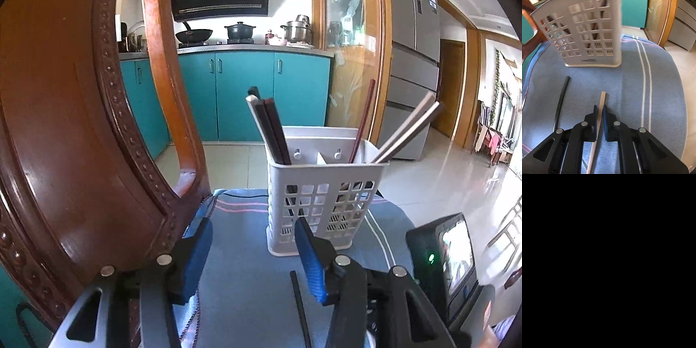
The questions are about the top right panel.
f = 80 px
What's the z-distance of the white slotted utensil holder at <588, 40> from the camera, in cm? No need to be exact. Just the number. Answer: 11
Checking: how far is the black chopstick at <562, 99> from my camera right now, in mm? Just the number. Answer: 134
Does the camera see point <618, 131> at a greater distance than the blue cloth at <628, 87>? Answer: Nope.
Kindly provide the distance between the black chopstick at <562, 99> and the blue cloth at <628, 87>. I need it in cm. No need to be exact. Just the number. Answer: 12
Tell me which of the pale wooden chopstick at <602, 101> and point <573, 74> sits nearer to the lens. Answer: pale wooden chopstick at <602, 101>
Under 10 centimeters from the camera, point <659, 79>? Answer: Nope.
